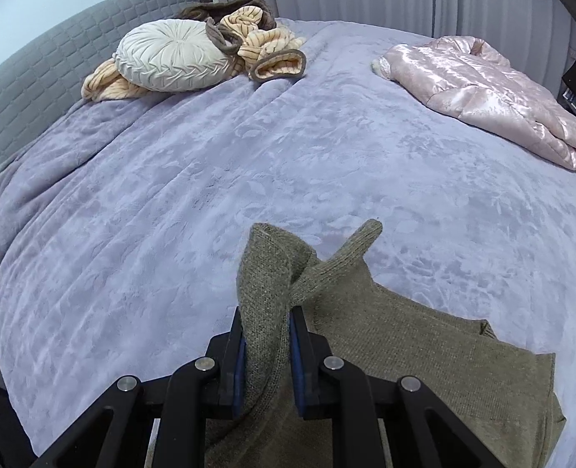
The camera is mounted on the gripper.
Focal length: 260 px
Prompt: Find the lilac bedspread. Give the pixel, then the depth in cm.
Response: (x=190, y=199), 31cm

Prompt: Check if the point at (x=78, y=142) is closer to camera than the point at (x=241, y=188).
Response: no

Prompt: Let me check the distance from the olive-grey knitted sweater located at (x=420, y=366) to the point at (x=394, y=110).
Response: 41cm

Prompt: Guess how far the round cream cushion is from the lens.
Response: 47cm

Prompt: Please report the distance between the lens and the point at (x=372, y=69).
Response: 53cm

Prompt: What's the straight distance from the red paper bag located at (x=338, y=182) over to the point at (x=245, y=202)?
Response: I can't answer that: there isn't a red paper bag in the photo.

